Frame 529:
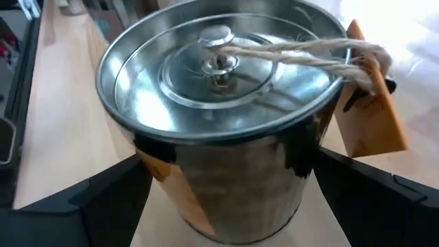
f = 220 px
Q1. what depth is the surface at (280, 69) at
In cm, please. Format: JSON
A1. {"result_cm": 8.0}

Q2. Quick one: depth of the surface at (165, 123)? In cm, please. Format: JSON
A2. {"result_cm": 7.3}

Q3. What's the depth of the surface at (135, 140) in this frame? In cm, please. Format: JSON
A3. {"result_cm": 6.7}

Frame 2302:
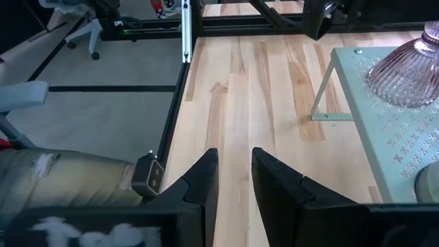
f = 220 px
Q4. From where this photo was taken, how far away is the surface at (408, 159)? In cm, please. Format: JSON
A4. {"result_cm": 19.9}

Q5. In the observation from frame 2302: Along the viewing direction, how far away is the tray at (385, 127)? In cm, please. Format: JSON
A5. {"result_cm": 22.0}

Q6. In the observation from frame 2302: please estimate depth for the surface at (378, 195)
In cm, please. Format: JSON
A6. {"result_cm": 32.7}

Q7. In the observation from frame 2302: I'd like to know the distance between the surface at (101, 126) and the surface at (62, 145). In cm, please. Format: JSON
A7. {"result_cm": 26.5}

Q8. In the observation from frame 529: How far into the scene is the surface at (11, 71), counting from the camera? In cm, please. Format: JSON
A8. {"result_cm": 25.3}

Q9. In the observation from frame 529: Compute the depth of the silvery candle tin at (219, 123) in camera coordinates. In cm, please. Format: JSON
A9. {"result_cm": 7.0}

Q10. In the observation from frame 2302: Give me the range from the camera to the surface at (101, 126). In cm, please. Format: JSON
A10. {"result_cm": 154.0}

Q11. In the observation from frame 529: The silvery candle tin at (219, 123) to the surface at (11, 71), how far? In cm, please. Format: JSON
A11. {"result_cm": 30.5}

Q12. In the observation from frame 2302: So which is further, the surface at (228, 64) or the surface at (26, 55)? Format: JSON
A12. {"result": "surface at (26, 55)"}

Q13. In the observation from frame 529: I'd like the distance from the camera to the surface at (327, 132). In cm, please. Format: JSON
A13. {"result_cm": 15.2}

